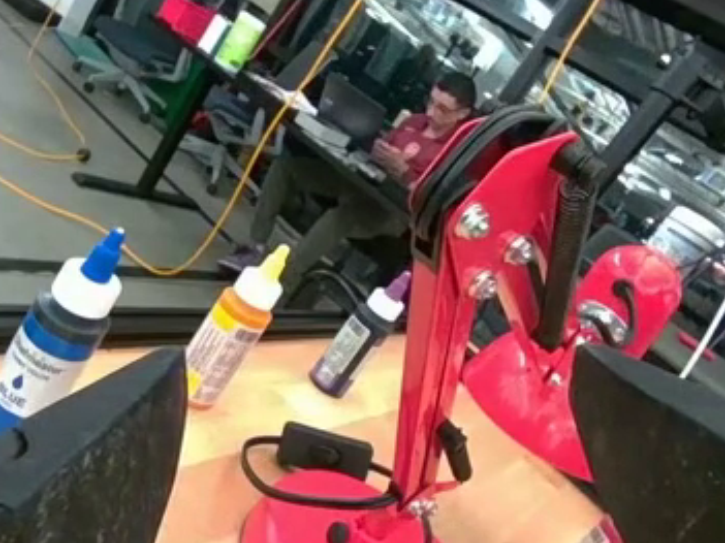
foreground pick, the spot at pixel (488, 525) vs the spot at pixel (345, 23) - The spot at pixel (488, 525)
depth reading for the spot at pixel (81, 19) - 357 centimeters
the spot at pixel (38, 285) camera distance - 198 centimeters
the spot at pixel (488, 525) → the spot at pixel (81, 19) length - 381 centimeters
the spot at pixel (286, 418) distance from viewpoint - 49 centimeters
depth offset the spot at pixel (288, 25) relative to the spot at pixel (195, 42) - 100 centimeters
